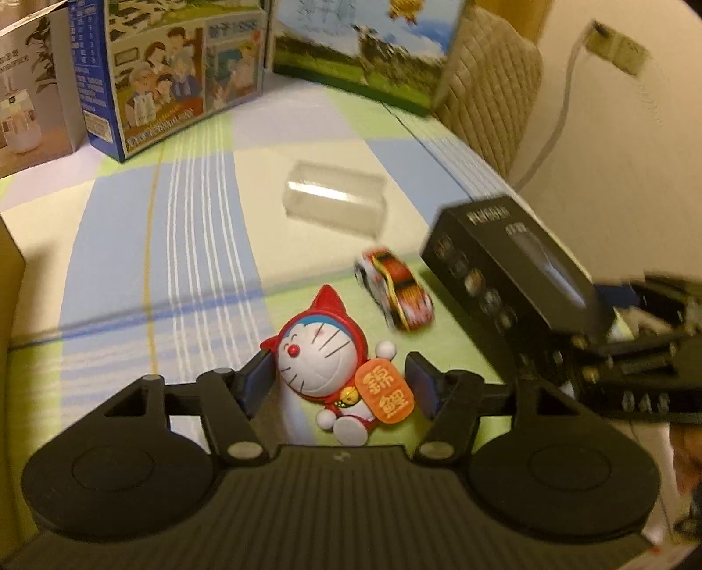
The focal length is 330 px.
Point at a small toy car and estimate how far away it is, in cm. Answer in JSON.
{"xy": [388, 279], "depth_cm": 20.2}
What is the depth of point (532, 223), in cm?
19.7
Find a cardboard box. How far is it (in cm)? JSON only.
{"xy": [157, 66], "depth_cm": 22.9}
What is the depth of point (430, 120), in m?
0.425
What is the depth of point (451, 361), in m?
0.191
